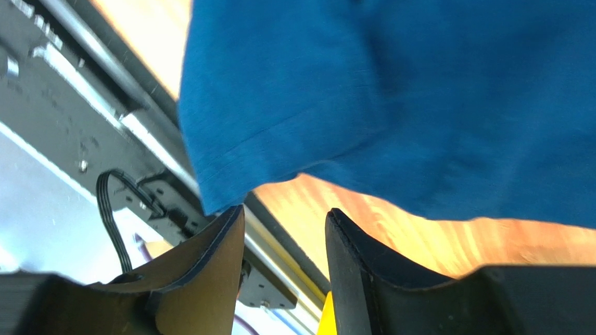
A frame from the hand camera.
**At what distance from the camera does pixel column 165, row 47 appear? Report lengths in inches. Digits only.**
6.6

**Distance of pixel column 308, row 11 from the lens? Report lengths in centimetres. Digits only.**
13.7

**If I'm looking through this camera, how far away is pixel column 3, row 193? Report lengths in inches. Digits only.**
13.2

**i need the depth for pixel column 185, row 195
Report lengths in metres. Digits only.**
0.255

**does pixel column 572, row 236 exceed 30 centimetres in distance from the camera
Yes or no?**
No.

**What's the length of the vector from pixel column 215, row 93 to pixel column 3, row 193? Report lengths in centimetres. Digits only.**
32.6

